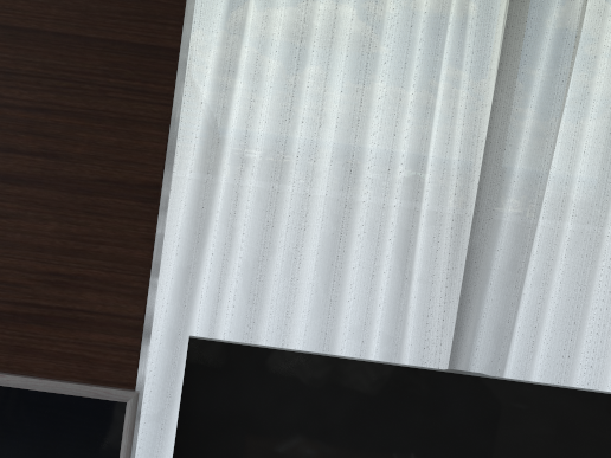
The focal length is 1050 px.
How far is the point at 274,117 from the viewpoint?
11.7 ft

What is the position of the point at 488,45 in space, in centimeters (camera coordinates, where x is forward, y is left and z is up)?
(357, -61, 62)

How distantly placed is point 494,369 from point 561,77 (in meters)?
1.01

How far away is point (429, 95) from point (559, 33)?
472 mm

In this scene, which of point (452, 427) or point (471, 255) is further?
point (471, 255)

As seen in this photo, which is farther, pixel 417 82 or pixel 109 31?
pixel 417 82

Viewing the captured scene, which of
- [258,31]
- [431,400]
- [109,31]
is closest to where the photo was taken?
[109,31]

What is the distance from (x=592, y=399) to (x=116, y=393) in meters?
1.04

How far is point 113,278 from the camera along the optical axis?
2071 millimetres

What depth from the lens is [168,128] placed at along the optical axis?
2.04 meters

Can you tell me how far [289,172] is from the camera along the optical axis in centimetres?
360

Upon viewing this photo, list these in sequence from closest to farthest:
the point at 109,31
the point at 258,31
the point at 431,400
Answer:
the point at 109,31 < the point at 431,400 < the point at 258,31

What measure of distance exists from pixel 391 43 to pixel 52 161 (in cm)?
182

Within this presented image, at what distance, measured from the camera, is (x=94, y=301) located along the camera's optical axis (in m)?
2.08

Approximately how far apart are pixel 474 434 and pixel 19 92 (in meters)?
1.22

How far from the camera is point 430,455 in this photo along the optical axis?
7.69ft

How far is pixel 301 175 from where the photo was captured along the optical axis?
3.60m

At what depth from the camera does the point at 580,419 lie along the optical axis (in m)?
2.36

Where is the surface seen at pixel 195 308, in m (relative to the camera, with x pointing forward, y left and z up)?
(3.64, 0.38, -0.28)

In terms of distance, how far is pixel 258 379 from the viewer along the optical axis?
229 centimetres

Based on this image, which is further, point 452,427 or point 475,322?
point 475,322

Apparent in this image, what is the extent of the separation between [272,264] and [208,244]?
0.76ft

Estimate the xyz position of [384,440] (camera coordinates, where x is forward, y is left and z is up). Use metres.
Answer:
(2.33, -0.17, -0.46)
